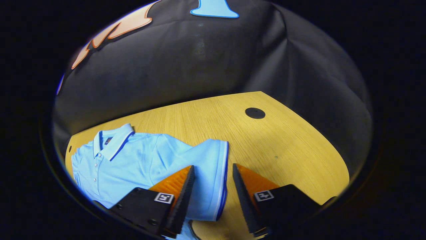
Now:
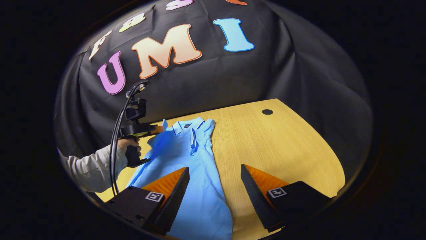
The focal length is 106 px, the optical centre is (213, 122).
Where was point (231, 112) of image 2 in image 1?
[184, 114]
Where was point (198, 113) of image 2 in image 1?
[133, 115]
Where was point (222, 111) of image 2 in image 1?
[168, 113]
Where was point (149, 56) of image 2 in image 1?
out of view
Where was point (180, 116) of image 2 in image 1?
[110, 121]
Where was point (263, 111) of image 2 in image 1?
[246, 113]
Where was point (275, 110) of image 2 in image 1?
[266, 112]
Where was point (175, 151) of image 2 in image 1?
out of view
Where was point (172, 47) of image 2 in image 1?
out of view
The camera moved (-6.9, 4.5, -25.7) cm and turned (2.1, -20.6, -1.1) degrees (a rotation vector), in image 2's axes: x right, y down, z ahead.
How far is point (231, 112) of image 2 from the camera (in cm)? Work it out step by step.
In image 1: (184, 114)
Lens distortion: small
Without the rotation = (184, 114) rotated by (-2.1, 20.6, 1.1) degrees = (223, 118)
Disparity in x = 223 − 231 = -8 px, too small to triangulate
Depth by eye ≈ 54.1 cm
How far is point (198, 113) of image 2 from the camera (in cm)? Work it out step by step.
In image 1: (133, 115)
Lens distortion: too large to triangulate
Depth by eye ≈ 62.2 cm
